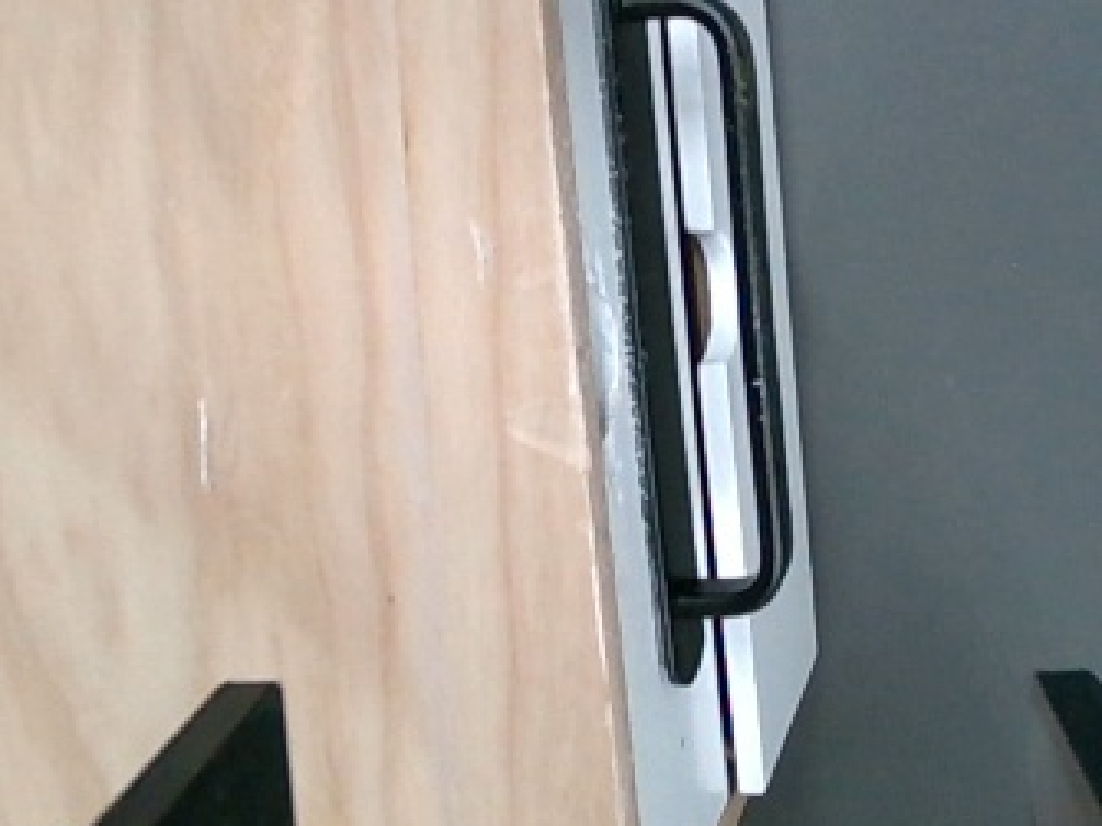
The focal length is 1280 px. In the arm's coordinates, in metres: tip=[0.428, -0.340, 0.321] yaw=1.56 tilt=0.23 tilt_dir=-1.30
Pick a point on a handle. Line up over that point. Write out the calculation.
Handle: pixel (754, 317)
Spot straight below the gripper: (906, 310)
Gap right in the image: about -0.028 m
Gap up in the image: about 0.023 m
Image right, in the arm's axes = (cos(yaw), sin(yaw)) = (cos(1.56), sin(1.56)) = (0.011, 1.000)
Image up, in the arm's axes = (-sin(yaw), cos(yaw)) = (-1.000, 0.011)
Move = gap right * image right + gap up * image up = -0.028 * (0.011, 1.000) + 0.023 * (-1.000, 0.011) = (-0.023, -0.028) m
New position = tip + move = (0.428, -0.340) + (-0.023, -0.028) = (0.405, -0.368) m
Distance to move = sqrt((-0.023)^2 + (-0.028)^2) = 0.036 m
Lined up before moving (within 0.02 m)? 0.036 >= 0.02, so no
